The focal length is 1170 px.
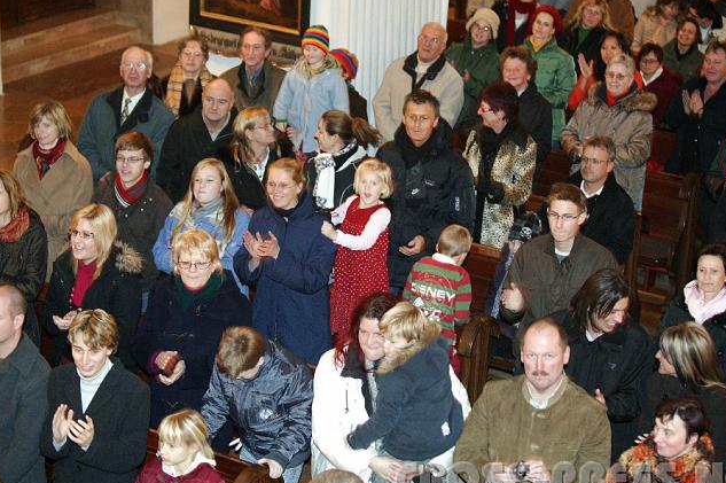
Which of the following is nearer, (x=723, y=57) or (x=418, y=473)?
(x=418, y=473)

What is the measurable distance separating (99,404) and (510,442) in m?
1.87

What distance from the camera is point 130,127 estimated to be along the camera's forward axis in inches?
317

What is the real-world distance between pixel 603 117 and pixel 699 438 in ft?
12.4

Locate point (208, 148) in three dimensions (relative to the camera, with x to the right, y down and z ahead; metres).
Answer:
(-1.02, -0.61, 7.71)

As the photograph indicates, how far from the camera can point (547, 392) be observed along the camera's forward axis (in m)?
4.94

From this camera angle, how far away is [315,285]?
636cm

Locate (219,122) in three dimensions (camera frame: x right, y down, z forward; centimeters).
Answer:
(-95, -79, 778)

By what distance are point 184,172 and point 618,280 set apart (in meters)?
3.35

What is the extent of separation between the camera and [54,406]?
5.44 m

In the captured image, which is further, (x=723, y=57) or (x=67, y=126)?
(x=723, y=57)

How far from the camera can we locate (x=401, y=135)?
717cm

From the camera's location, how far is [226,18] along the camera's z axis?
10156mm

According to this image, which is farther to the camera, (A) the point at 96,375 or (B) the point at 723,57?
(B) the point at 723,57

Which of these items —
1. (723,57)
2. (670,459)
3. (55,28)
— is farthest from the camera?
(55,28)

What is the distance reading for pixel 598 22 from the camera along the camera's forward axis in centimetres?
1029

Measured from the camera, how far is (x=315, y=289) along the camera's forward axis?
6.38 m

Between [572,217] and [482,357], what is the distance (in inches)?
34.6

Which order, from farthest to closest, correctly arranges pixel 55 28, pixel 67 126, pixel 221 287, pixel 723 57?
pixel 55 28 > pixel 723 57 > pixel 67 126 > pixel 221 287

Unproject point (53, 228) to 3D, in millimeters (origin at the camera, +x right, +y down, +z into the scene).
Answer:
(-1937, -79, 7348)

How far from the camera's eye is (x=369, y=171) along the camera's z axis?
21.3 ft

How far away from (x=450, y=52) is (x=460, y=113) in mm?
874

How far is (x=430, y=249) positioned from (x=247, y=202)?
1.20 m
